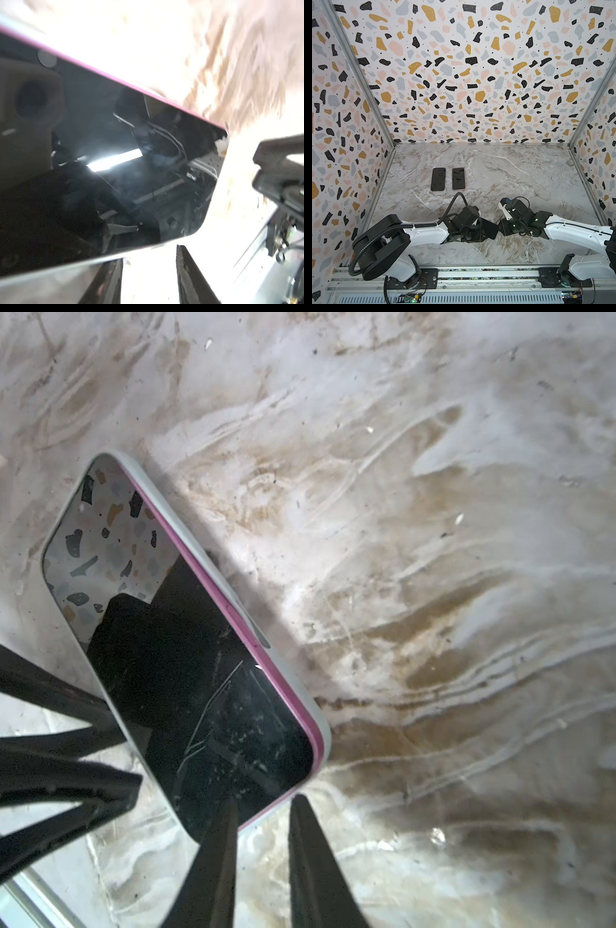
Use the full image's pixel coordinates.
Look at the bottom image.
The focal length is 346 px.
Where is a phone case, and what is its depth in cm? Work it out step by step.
Pixel: (171, 518)
Edges: (63, 508), (277, 805)
Apparent size = sqrt((277 - 63)**2 + (805 - 508)**2) = 366 px
Real size ~ 15.5 cm
Depth = focal length * real size / apparent size = 346 * 15.5 / 366 = 14.7 cm
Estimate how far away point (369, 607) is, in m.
0.117
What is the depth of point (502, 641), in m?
0.103
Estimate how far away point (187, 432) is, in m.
0.144
